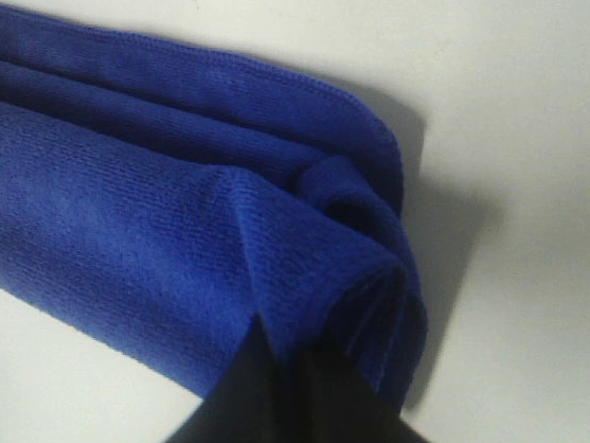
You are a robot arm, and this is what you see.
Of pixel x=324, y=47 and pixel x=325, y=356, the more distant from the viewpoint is pixel x=324, y=47.
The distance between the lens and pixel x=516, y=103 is 14 cm.
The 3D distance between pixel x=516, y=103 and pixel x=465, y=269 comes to 5 cm.
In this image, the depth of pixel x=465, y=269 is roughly 16 cm.
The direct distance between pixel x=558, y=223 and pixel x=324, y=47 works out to 8 cm.
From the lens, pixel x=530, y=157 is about 14 cm away.
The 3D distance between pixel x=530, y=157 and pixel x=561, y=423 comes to 8 cm.
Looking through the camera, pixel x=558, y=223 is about 14 cm away.
